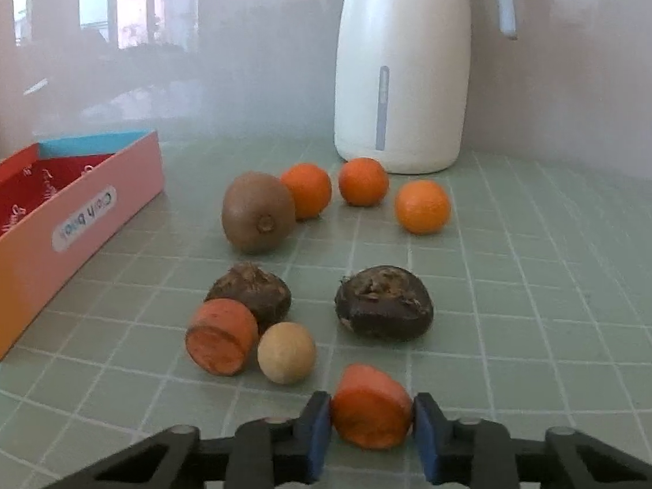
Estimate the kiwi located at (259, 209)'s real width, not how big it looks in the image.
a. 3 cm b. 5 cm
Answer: b
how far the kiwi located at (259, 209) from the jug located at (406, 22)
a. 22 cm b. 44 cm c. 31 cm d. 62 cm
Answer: a
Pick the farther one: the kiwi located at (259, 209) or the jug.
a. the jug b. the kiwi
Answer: a
